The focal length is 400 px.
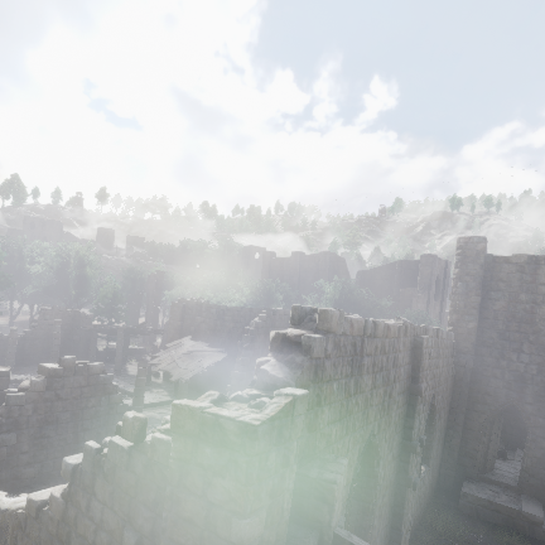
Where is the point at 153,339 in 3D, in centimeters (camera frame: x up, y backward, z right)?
(-917, -5159, -1598)

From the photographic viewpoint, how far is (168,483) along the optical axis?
499 centimetres

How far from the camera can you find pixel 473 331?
21.5 metres

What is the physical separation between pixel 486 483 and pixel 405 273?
118ft

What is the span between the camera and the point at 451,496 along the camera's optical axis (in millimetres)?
20053

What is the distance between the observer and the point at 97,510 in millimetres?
6132

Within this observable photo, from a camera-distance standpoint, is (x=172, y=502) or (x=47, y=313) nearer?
(x=172, y=502)

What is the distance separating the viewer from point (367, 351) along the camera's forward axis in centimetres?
904

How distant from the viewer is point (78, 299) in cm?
5247

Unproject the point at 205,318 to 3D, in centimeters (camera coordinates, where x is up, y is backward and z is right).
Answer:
(-370, -3058, -530)

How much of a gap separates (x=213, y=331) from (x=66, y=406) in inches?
682

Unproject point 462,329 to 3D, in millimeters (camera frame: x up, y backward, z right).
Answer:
(-3115, -21715, 9562)

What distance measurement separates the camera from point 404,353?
465 inches

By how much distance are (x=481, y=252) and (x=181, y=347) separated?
712 inches

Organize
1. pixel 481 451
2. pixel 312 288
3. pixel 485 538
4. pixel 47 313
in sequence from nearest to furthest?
1. pixel 485 538
2. pixel 481 451
3. pixel 47 313
4. pixel 312 288

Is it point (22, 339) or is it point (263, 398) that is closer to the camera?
point (263, 398)

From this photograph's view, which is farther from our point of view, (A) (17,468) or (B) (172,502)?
(A) (17,468)

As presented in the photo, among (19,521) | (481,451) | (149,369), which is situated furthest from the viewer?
(149,369)

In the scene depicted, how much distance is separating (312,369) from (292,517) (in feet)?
7.80

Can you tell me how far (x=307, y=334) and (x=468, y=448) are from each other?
19.0 metres

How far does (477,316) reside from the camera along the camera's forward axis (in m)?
21.5

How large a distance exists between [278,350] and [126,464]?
304cm

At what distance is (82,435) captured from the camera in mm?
13438
